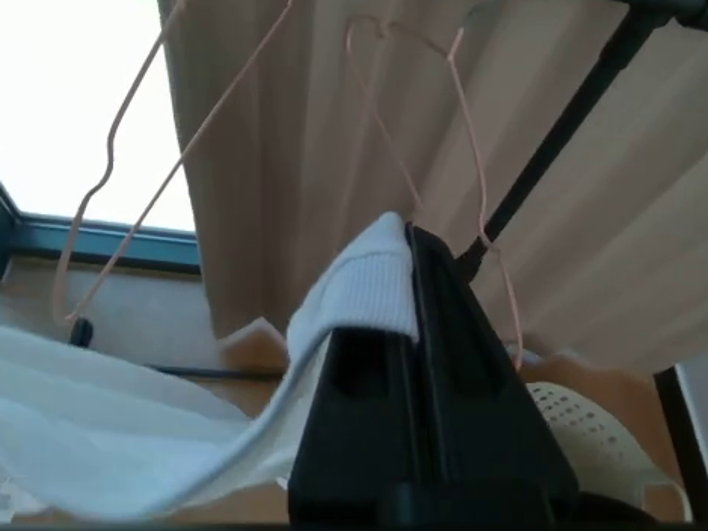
Query: Please estimate how far the spot at pixel <150, 236> lies from the spot at pixel <97, 269>. Answer in centimetres.
Result: 17 centimeters
Query: Please estimate how far the spot at pixel <240, 344> lies from the spot at pixel <634, 33>. Answer in centimetres.
Result: 119 centimeters
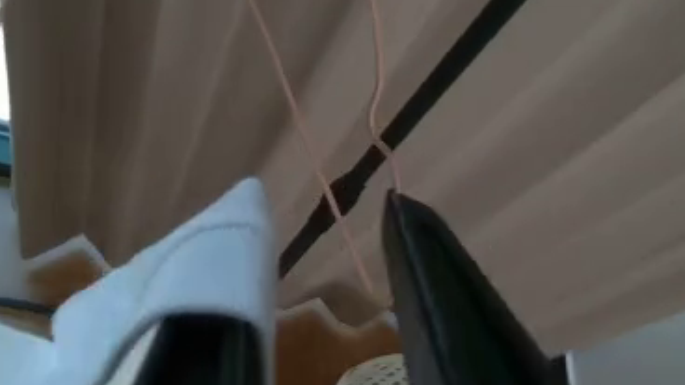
Query: Please estimate how far the spot at pixel <94, 170> lies from the spot at pixel <682, 255>. Answer in centimetres.
Result: 109 centimeters
Query: Please estimate how far the spot at pixel <354, 304> lies from the spot at pixel <67, 166>. Answer in centimetres.
Result: 72 centimeters
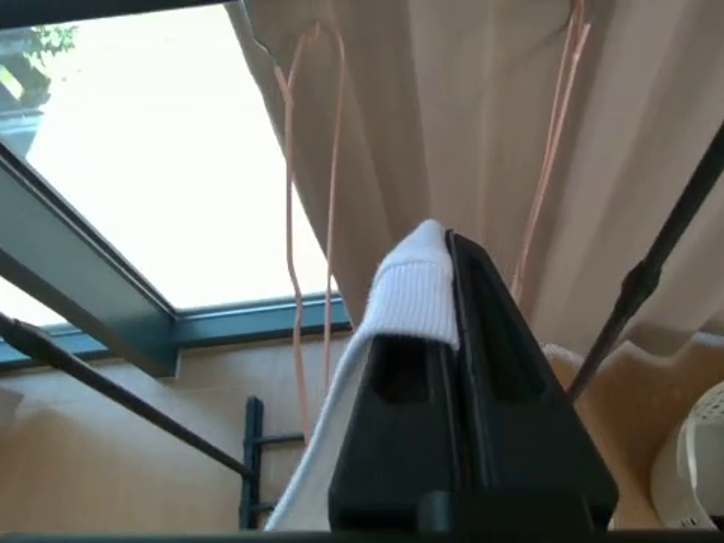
Query: Please estimate how far the spot at pixel <661, 478> lies from the spot at pixel <67, 500>. Answer in centimetres.
Result: 146 centimeters
Query: Please estimate how far the spot at pixel <573, 109> lies from the spot at pixel <101, 450>. Answer in centimetres.
Result: 142 centimeters
